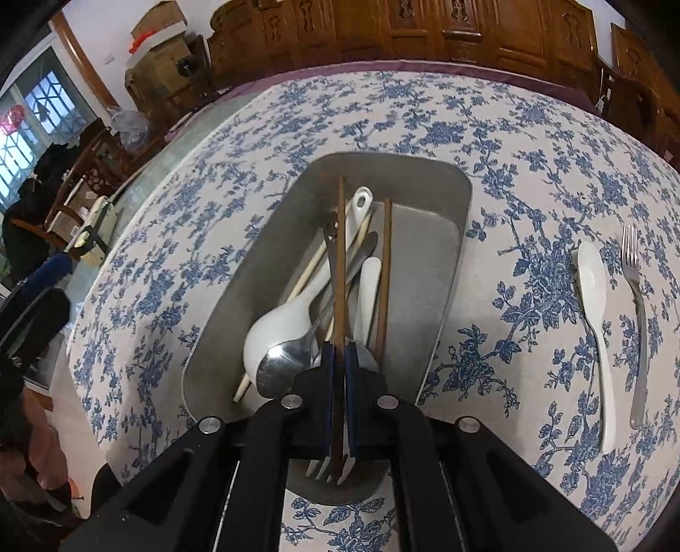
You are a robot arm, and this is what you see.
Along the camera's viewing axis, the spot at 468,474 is 4.8 cm out.
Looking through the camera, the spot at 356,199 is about 20.4 cm away.
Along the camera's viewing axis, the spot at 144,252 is 30.4 cm out.
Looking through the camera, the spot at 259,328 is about 16.1 cm away.
